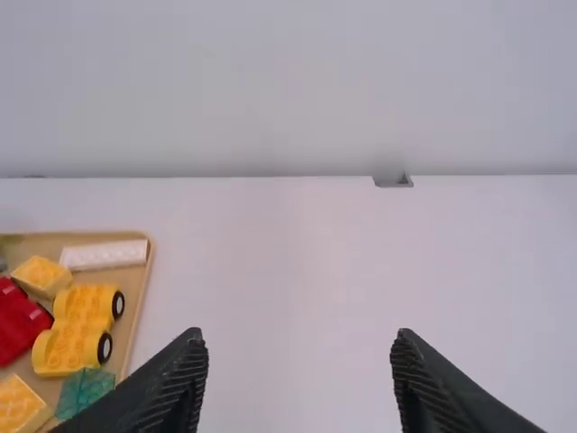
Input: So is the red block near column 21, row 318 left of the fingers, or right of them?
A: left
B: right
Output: A: left
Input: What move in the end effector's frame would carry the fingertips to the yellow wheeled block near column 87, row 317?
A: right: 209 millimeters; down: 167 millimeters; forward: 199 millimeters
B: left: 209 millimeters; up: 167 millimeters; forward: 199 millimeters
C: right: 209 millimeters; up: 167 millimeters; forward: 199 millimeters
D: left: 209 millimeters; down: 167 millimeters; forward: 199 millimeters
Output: D: left: 209 millimeters; down: 167 millimeters; forward: 199 millimeters
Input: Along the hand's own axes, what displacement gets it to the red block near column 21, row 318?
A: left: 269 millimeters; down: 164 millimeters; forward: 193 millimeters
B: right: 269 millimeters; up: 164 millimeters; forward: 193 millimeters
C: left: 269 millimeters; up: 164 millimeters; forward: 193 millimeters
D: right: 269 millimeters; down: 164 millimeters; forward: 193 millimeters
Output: A: left: 269 millimeters; down: 164 millimeters; forward: 193 millimeters
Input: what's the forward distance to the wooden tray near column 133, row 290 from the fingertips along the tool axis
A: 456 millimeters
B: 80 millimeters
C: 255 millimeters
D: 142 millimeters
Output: C: 255 millimeters
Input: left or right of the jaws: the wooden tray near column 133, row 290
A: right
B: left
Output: B: left
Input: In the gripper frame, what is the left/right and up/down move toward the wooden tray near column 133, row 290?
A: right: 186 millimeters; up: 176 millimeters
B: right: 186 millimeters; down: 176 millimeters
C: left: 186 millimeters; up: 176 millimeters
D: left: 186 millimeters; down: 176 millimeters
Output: D: left: 186 millimeters; down: 176 millimeters
